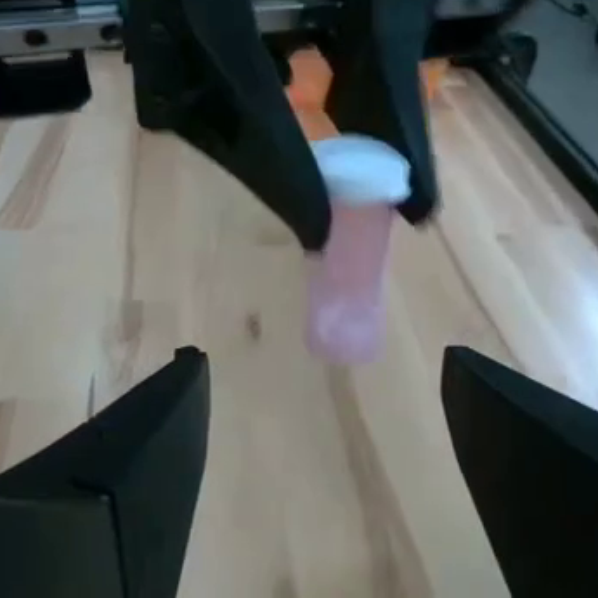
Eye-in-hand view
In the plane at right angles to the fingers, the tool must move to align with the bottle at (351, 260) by 0.6 cm right and 0.8 cm up.
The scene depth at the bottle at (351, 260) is 14.9 cm.
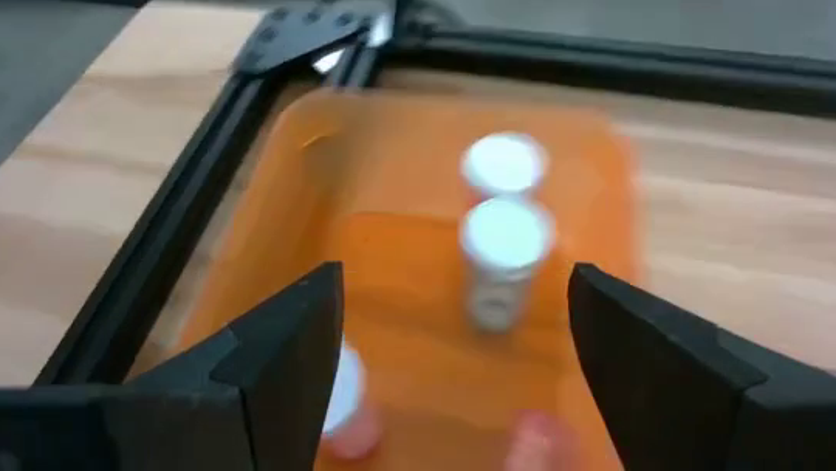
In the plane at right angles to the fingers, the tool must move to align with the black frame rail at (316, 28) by 6.5 cm left and 4.8 cm up.
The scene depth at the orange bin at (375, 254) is 22.6 cm.
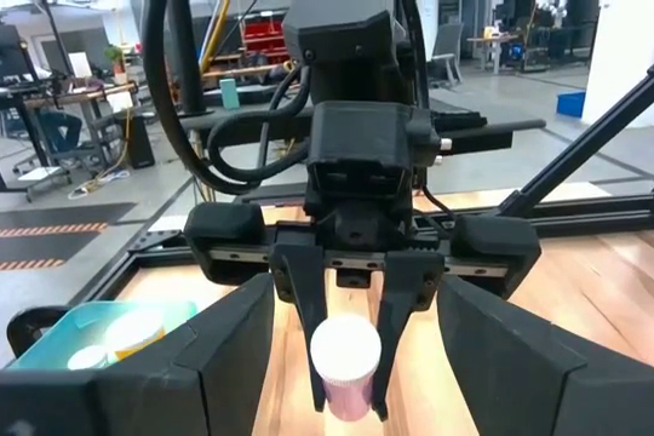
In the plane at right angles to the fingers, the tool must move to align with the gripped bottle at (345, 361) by 0.1 cm left and 4.1 cm down.
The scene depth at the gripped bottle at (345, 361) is 14.2 cm.
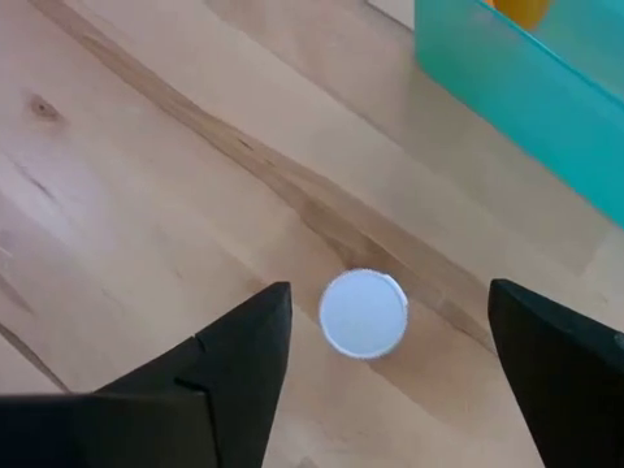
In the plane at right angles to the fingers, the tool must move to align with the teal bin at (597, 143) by 7.8 cm right and 3.1 cm up.
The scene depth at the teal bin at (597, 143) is 15.6 cm.
